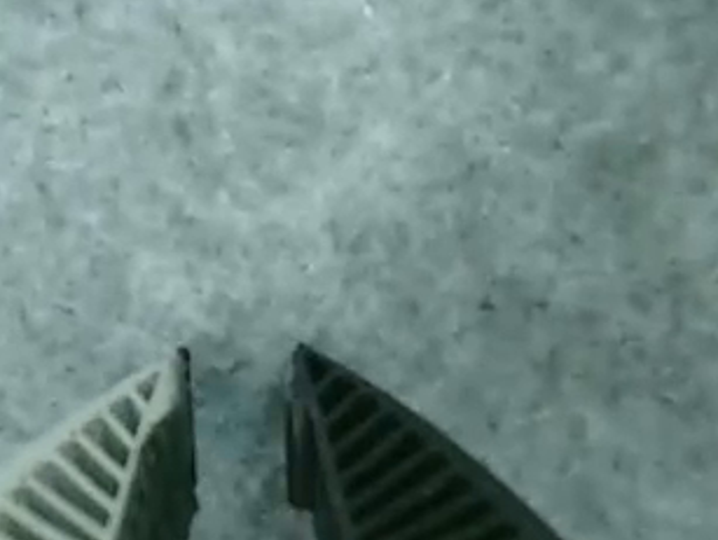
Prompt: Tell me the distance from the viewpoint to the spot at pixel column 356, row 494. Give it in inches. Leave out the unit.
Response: 4

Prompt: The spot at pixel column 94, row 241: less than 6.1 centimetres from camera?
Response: No

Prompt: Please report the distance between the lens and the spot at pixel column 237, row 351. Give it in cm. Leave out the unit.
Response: 12

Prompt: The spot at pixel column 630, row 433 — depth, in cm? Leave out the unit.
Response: 13

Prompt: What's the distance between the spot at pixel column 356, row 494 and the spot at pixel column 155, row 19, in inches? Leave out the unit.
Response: 2

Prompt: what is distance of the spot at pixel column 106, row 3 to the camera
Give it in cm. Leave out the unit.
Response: 11

